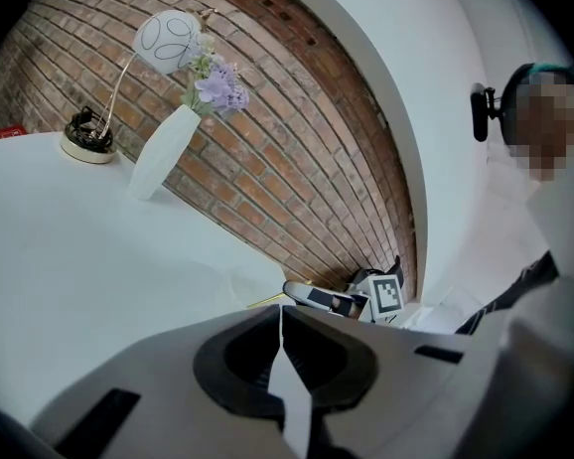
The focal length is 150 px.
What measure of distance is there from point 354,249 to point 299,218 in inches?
15.24

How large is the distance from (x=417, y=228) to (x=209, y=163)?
110.6 cm

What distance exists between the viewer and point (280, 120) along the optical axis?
0.376 metres

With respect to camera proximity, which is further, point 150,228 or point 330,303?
point 150,228

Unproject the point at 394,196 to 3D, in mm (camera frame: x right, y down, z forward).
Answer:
(539, -167, 656)

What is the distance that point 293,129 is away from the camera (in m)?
0.398

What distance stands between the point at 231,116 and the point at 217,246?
1.168 feet

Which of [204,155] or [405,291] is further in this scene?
[405,291]

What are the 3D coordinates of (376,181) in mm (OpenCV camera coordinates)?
(387, -207, 579)

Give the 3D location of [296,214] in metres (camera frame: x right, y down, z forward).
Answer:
(0.034, -0.055, 0.533)

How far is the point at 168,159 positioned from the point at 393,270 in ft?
3.072

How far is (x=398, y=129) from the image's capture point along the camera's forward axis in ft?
1.339

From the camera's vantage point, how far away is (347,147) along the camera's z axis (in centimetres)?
47.3

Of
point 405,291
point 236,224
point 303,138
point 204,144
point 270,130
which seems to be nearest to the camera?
point 204,144

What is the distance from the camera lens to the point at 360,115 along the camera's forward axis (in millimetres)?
429

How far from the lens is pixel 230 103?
0.211 metres

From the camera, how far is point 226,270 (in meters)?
0.340

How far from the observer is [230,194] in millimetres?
430

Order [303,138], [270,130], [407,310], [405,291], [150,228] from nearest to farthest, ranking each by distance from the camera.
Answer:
[150,228] → [270,130] → [303,138] → [405,291] → [407,310]

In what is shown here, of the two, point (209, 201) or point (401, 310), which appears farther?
point (209, 201)

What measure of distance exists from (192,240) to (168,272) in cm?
11.9

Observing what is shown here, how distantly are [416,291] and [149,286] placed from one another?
271.8 cm

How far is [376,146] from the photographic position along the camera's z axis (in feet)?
1.647
